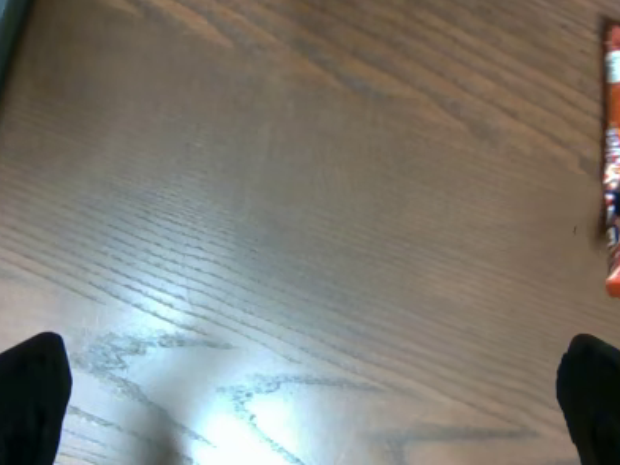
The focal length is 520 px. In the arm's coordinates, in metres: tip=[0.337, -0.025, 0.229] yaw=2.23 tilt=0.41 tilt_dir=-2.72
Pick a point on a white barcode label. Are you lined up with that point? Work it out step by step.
White barcode label: pixel (619, 60)
Where the gripper would land: (272, 211)
Error right in the image ≈ 0.223 m
Error up in the image ≈ 0.100 m
Image right, in the arm's axes = (cos(yaw), sin(yaw)) = (cos(2.23), sin(2.23)) = (-0.612, 0.790)
Image up, in the arm's axes = (-sin(yaw), cos(yaw)) = (-0.790, -0.612)
Move = error right * image right + error up * image up = 0.223 * (-0.612, 0.790) + 0.100 * (-0.790, -0.612) = (-0.215, 0.115) m
New position = tip + move = (0.337, -0.025) + (-0.215, 0.115) = (0.122, 0.090) m
Distance to move = sqrt((-0.215)^2 + 0.115^2) = 0.244 m
Lined up (within 0.02 m)? 0.244 >= 0.02, so no
